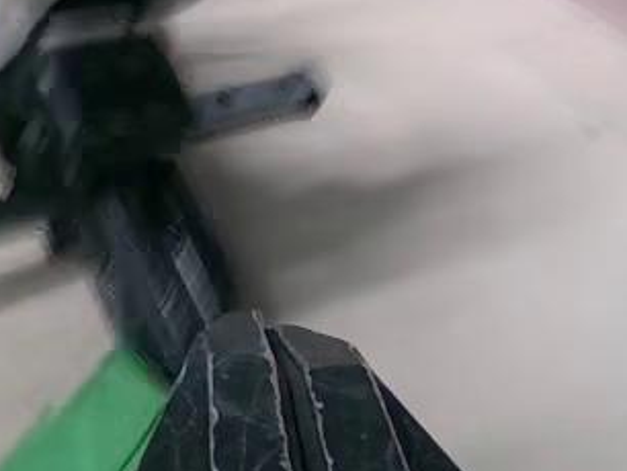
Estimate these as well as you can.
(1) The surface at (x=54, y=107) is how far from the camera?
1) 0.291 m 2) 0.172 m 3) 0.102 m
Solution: 2) 0.172 m
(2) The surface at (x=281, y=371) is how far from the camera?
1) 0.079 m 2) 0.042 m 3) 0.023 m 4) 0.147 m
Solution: 1) 0.079 m
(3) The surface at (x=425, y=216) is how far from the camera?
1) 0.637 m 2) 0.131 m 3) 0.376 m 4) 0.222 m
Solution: 4) 0.222 m
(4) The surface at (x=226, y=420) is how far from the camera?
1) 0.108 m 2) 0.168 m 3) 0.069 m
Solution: 3) 0.069 m
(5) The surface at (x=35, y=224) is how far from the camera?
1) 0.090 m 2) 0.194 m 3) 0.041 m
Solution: 2) 0.194 m
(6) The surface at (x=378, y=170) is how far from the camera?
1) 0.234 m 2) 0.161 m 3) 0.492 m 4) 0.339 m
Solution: 1) 0.234 m
